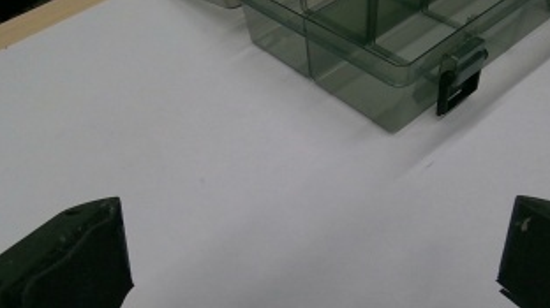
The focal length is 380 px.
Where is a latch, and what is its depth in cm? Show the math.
Pixel: (462, 64)
Edges: (447, 110), (471, 39)
Apparent size = sqrt((471 - 447)^2 + (110 - 39)^2) = 75 px
Actual size: about 3.5 cm
Depth = focal length * actual size / apparent size = 380 * 3.5 / 75 = 17.7 cm
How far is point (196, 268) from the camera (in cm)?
16.7
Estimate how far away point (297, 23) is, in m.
0.196
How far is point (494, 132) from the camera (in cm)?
18.8
